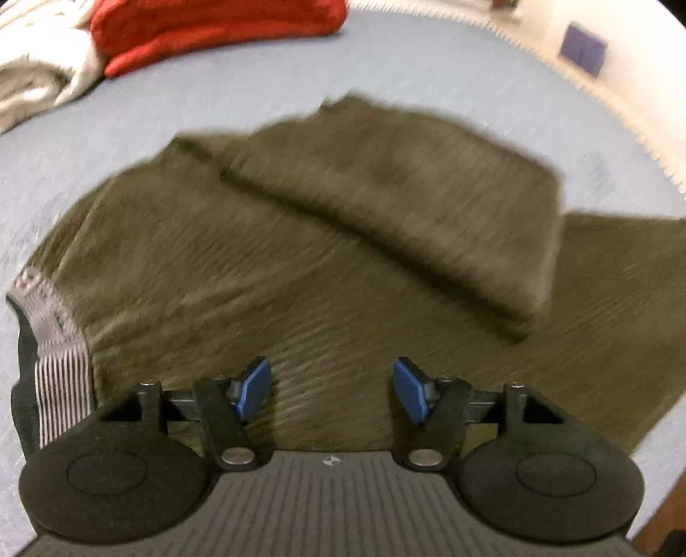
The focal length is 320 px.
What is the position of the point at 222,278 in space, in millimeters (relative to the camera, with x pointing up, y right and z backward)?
(6, -77, -211)

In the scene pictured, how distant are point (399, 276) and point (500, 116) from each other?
1.301 ft

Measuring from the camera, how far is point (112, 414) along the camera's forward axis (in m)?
0.071

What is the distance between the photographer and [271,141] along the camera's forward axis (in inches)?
10.80

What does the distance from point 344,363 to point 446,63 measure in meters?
0.666

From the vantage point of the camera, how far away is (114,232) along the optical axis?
8.56 inches

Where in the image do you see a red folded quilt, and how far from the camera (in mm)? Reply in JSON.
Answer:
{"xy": [215, 29], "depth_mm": 489}

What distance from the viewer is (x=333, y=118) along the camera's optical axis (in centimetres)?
28.1

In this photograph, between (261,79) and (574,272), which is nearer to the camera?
(574,272)

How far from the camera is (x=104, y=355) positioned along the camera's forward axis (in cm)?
16.8

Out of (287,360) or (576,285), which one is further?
(576,285)

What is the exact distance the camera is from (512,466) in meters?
0.052

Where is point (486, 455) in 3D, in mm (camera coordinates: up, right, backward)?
(-36, 33, -57)

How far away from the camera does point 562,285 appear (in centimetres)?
23.7

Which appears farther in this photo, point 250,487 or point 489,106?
point 489,106

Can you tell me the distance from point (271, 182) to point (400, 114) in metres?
0.165

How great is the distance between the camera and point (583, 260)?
0.255m

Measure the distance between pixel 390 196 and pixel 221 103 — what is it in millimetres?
314
